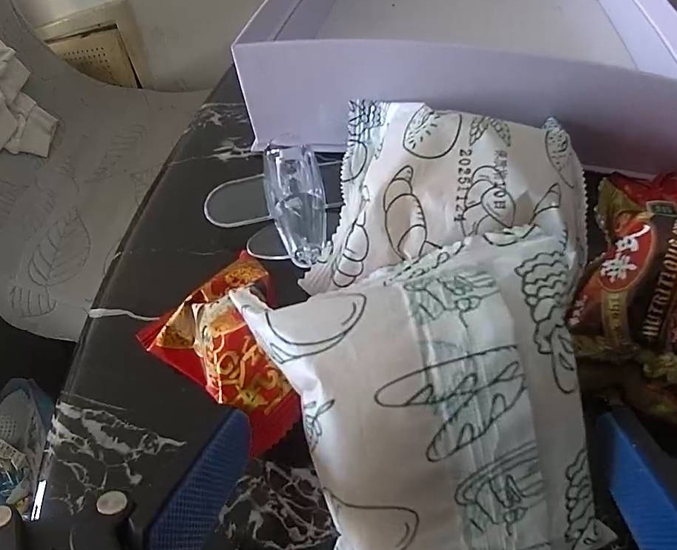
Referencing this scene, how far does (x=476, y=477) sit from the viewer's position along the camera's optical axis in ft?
0.281

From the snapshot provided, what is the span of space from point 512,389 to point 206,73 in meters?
0.859

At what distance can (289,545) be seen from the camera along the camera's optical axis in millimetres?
125

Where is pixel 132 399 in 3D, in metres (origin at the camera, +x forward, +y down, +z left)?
(0.159, 0.047, 0.081)

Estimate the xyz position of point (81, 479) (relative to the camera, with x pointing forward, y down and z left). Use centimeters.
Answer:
(14.3, 7.6, 10.3)

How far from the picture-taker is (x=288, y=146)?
214 mm

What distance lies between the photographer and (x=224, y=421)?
103mm

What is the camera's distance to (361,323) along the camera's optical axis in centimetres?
9.4

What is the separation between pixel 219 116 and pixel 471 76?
0.146m

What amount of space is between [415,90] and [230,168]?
9.7 centimetres

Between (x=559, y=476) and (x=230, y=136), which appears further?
(x=230, y=136)

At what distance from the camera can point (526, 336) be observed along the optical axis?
8.9 cm

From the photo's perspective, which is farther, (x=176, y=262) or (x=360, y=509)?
(x=176, y=262)

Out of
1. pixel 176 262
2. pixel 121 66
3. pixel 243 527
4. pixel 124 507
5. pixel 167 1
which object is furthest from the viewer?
pixel 121 66

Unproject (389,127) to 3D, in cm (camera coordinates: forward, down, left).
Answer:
(15.9, -5.3, -1.7)

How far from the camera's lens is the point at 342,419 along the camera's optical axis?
8.9 cm

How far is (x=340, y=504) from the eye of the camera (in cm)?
8.9

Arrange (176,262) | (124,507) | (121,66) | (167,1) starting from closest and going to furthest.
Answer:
(124,507) < (176,262) < (167,1) < (121,66)

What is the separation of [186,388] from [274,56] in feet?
0.439

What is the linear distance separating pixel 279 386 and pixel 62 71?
86.7cm

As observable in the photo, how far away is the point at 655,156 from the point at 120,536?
0.234m

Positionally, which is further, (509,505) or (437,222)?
(437,222)

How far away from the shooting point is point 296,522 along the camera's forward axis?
129 millimetres
